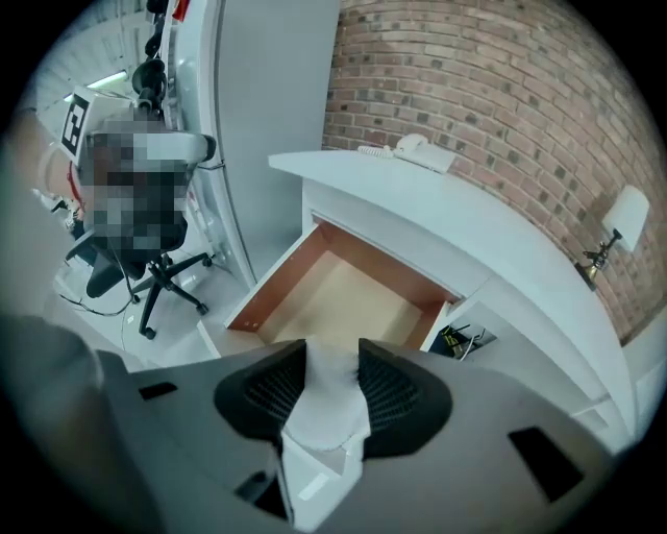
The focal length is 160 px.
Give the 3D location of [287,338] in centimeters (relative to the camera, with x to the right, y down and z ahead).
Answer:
(-10.2, 16.6, 32.7)

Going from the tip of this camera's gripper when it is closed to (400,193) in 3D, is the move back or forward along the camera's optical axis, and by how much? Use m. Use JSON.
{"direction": "forward", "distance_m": 0.045}

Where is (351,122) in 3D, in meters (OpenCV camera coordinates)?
(0.089, -0.657, 0.581)

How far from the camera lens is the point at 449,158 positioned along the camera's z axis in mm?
368

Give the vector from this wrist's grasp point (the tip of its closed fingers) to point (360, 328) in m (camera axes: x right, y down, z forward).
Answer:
(0.065, 0.080, 0.206)

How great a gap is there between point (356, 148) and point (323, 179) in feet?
2.225

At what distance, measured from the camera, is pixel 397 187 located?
0.168 m

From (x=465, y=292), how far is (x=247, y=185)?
0.681 meters

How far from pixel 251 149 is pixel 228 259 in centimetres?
57.0

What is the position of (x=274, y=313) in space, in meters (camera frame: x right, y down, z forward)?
(-0.138, 0.117, 0.354)

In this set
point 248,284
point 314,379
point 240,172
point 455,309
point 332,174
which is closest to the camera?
point 314,379

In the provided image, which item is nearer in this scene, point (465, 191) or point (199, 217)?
point (465, 191)

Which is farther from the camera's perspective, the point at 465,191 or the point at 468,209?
the point at 465,191

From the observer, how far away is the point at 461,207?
0.173 m

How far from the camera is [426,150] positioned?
372mm

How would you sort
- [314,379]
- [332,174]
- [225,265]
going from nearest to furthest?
1. [314,379]
2. [332,174]
3. [225,265]

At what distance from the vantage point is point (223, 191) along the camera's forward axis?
1.446 feet

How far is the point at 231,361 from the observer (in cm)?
6.7

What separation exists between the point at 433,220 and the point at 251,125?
0.608 metres

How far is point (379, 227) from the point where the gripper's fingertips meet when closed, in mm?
162

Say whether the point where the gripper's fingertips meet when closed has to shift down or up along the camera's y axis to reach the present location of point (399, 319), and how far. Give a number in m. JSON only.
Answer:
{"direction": "down", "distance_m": 0.063}

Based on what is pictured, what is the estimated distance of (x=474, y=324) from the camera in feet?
1.920

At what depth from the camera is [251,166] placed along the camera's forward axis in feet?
1.562

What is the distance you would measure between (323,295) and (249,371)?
0.973 ft

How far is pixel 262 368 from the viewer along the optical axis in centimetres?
6.4

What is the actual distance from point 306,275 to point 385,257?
0.203 meters

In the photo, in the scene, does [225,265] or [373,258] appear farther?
[225,265]
